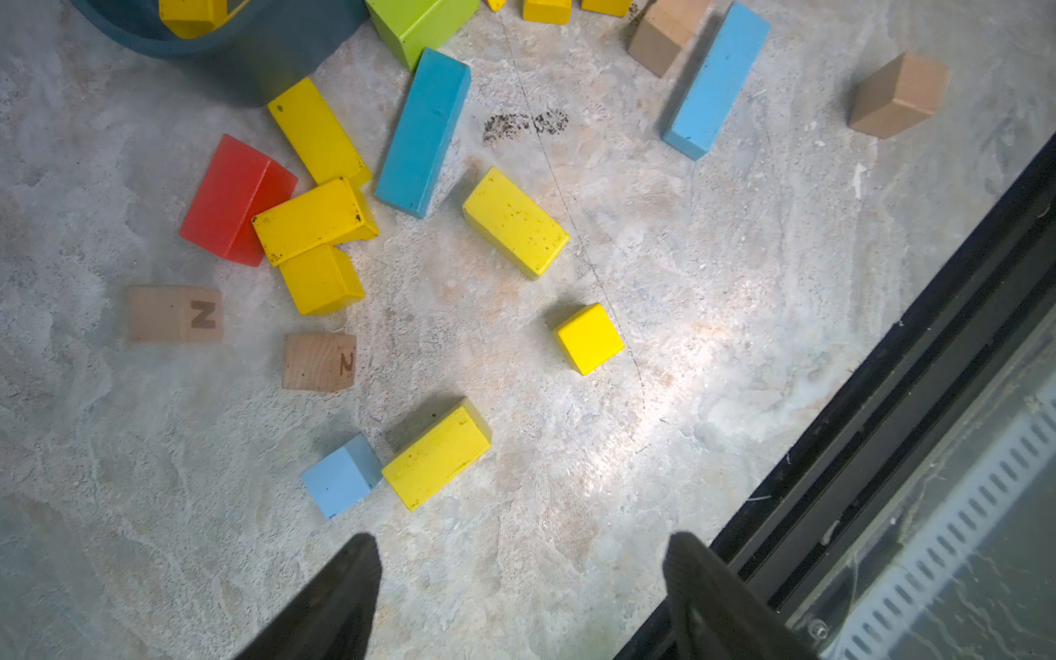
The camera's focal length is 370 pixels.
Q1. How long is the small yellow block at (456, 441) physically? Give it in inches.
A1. 2.4

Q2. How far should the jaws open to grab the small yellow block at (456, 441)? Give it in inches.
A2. 1.1

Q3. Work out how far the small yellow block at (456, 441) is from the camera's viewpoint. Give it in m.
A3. 0.211

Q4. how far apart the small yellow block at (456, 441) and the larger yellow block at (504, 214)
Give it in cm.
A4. 12.4

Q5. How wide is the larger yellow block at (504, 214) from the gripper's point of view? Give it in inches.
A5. 1.3

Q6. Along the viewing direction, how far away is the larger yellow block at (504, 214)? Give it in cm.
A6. 21.0

